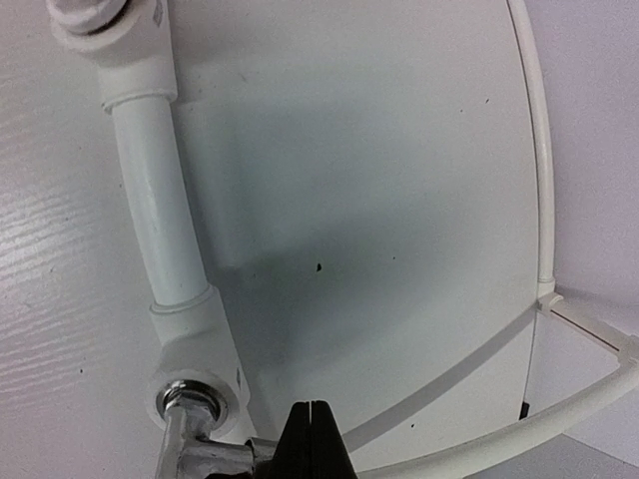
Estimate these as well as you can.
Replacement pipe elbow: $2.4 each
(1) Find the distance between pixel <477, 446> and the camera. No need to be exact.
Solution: 19cm
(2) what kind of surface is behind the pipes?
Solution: It's a plain, pale panel with a few small dark specks on it.
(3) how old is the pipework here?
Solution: Can't tell from the photo
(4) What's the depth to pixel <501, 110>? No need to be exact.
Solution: 28cm
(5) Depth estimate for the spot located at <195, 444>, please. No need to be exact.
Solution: 9cm
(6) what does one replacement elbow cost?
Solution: One replacement elbow costs $2.4.
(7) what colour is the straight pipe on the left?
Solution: White
